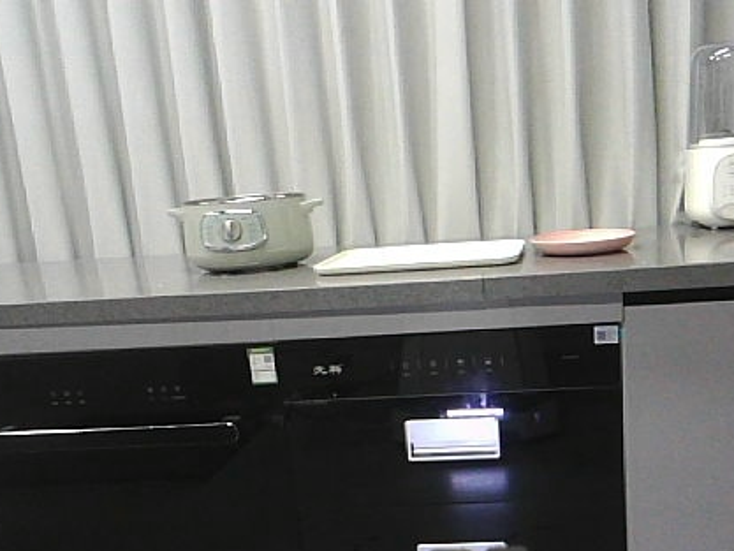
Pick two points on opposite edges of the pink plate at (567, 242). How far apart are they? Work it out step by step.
Real span ≈ 18.6 cm
Edges: (532, 242), (631, 242)
Span in the image = 631 − 532 = 99 px
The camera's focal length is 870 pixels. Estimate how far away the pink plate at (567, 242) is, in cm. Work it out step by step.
Distance from the camera = focal length × real span ÷ span in the image = 870 × 18.6 ÷ 99 = 163.5 cm
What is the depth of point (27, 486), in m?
1.597
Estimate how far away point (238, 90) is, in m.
1.991
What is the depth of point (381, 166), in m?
2.034
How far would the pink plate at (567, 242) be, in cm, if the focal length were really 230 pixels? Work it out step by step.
Distance from the camera = focal length × real span ÷ span in the image = 230 × 18.6 ÷ 99 = 43.2 cm
